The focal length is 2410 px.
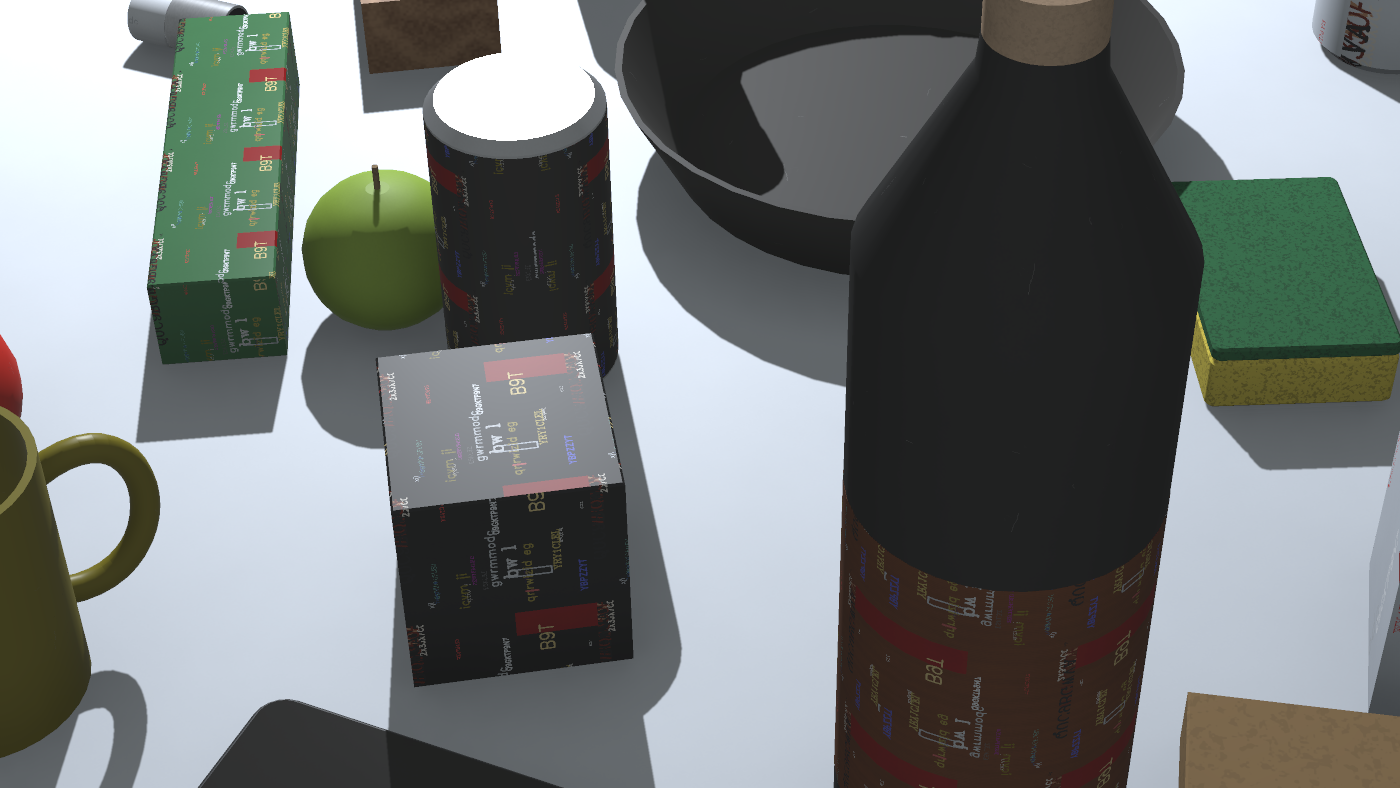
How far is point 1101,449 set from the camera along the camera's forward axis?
592 mm

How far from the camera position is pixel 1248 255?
0.936 meters

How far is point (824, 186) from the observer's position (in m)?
1.019

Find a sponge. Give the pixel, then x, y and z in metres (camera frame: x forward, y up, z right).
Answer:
(1286,296), at (0.915, 0.037, 0.223)

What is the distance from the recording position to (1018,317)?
567 millimetres

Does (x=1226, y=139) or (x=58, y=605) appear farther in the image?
(x=1226, y=139)

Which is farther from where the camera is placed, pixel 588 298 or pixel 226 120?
pixel 226 120

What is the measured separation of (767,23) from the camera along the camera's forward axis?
110.4 cm

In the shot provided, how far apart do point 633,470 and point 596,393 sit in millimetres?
96

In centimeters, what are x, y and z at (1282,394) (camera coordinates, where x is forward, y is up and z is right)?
(90.6, 0.0, 21.9)

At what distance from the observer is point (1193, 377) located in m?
0.925

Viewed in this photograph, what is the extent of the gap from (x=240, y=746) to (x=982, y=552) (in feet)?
0.935

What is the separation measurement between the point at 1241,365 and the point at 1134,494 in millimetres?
303

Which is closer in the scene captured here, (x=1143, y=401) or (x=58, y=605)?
(x=1143, y=401)

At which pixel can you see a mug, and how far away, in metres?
(43, 581), 0.765 metres

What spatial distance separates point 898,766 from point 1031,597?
8.3cm

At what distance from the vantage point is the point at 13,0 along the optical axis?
115.4 centimetres

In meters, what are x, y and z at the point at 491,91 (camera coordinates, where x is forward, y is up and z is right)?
(0.863, 0.108, -0.075)

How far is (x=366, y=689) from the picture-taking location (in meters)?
0.807
